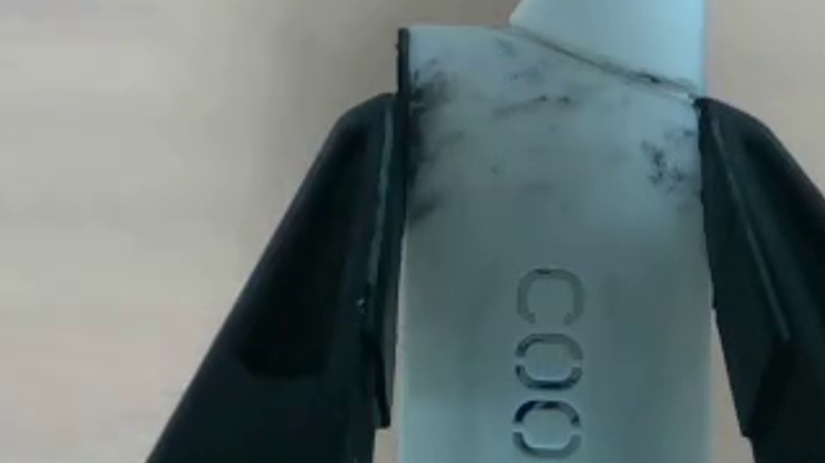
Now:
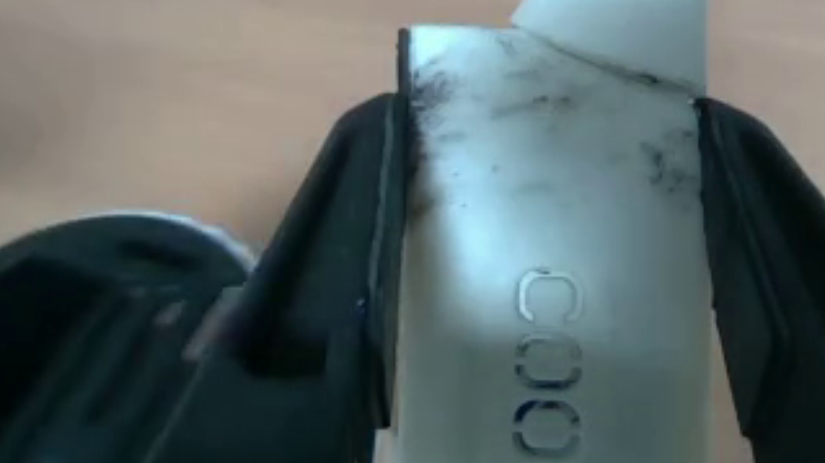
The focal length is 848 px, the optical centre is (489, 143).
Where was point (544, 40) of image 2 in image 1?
moved
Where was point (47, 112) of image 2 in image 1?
out of view
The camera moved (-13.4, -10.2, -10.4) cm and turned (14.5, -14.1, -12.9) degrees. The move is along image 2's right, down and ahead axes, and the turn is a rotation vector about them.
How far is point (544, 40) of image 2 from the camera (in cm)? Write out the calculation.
Match in image 1: it moved, so can't triangulate
Estimated depth: about 16.3 cm
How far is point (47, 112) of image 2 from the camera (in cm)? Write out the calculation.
Match in image 1: out of view, so can't triangulate
Estimated depth: about 60.6 cm
